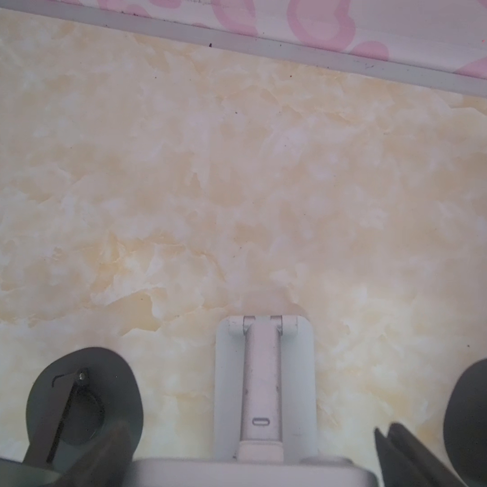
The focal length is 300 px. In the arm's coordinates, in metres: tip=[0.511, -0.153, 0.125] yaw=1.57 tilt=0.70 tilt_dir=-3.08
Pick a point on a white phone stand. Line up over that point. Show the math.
White phone stand: at (264, 372)
Spot straight below the gripper: (252, 443)
Offset right in the image ≈ 0.003 m
Offset up in the image ≈ 0.014 m
Image right, in the arm's axes = (cos(yaw), sin(yaw)) = (cos(1.57), sin(1.57)) = (0.001, 1.000)
Image up, in the arm's axes = (-sin(yaw), cos(yaw)) = (-1.000, 0.001)
Move = offset right × image right + offset up × image up = 0.003 × (0.001, 1.000) + 0.014 × (-1.000, 0.001) = (-0.014, 0.003) m
Target = tip + move = (0.511, -0.153) + (-0.014, 0.003) = (0.497, -0.150) m
Length of the move = √((-0.014)² + 0.003²) = 0.014 m
Lined up to begin with (within 0.02 m)? 0.014 < 0.02, so yes
